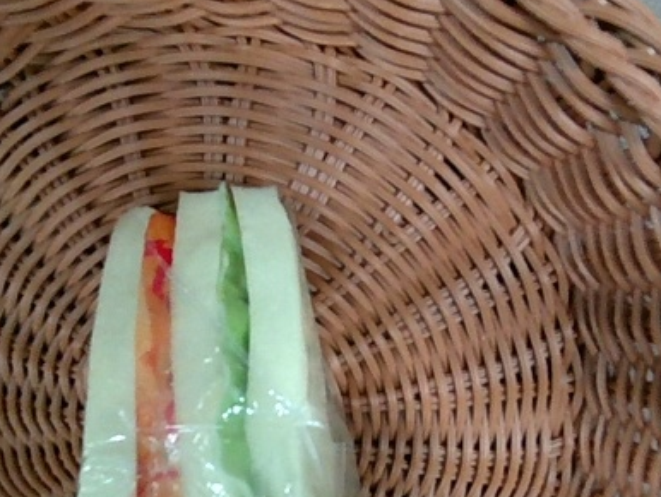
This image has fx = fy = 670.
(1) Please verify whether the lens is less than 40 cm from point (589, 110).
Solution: yes
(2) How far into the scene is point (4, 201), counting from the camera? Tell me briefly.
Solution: Roughly 19.2 cm.
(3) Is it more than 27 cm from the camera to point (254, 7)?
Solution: no
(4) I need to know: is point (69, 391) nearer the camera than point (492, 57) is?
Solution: no
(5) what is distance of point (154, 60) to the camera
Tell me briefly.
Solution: Estimated at 18.1 cm.
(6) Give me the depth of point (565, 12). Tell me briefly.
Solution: The camera is 13.0 cm from point (565, 12).
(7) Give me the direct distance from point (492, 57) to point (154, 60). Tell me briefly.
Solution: 8.8 cm
